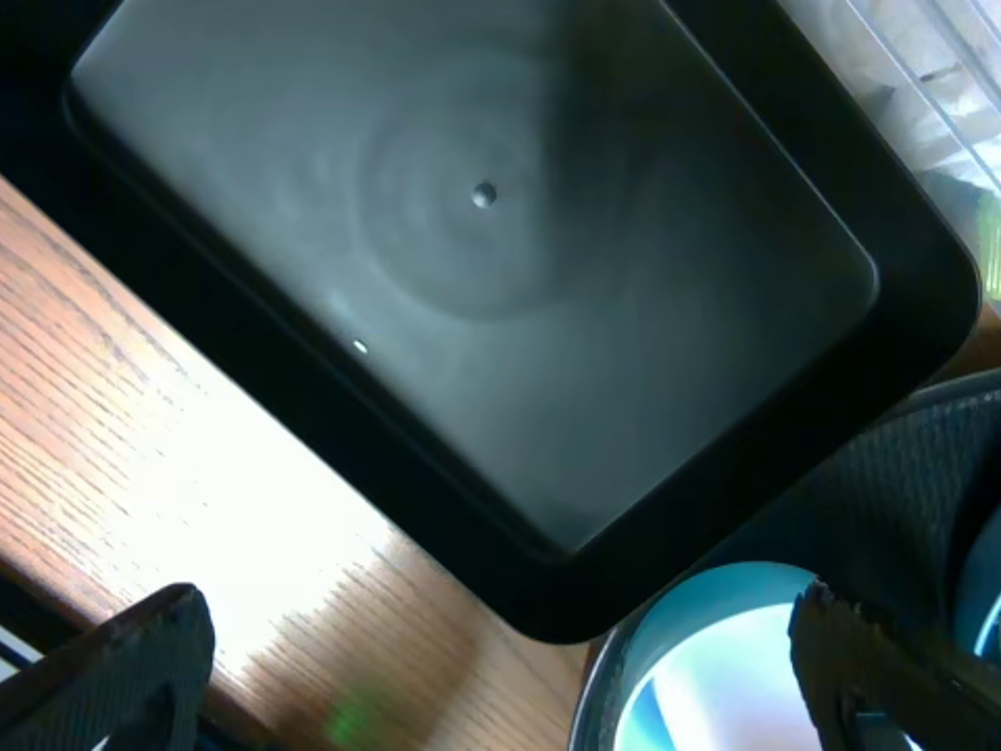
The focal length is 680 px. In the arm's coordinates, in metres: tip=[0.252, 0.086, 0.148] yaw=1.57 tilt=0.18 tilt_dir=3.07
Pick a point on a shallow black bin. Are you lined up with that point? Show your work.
Shallow black bin: pixel (547, 243)
Going straight down, the gripper lands at: (496, 351)
Error right in the image ≈ 0.017 m
Error up in the image ≈ 0.039 m
Image right, in the arm's axes = (cos(yaw), sin(yaw)) = (cos(1.57), sin(1.57)) = (0.001, 1.000)
Image up, in the arm's axes = (-sin(yaw), cos(yaw)) = (-1.000, 0.001)
Move = error right × image right + error up × image up = 0.017 × (0.001, 1.000) + 0.039 × (-1.000, 0.001) = (-0.039, 0.017) m
New position = tip + move = (0.252, 0.086) + (-0.039, 0.017) = (0.213, 0.103) m
Distance to move = √((-0.039)² + 0.017²) = 0.043 m
Lined up (within 0.02 m)? 0.043 ≥ 0.02, so no
